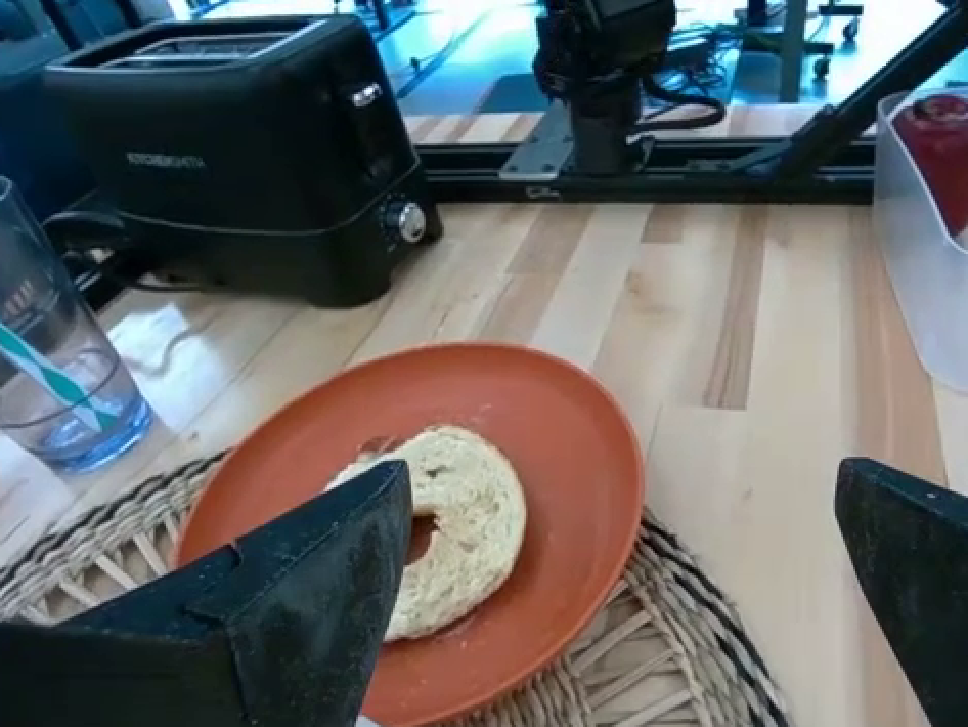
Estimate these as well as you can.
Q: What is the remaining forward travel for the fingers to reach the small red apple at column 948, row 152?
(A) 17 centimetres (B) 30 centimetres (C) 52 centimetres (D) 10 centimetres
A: B
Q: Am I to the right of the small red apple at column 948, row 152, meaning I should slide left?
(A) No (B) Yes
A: A
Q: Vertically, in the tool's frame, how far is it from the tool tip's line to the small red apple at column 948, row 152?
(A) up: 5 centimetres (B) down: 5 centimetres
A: A
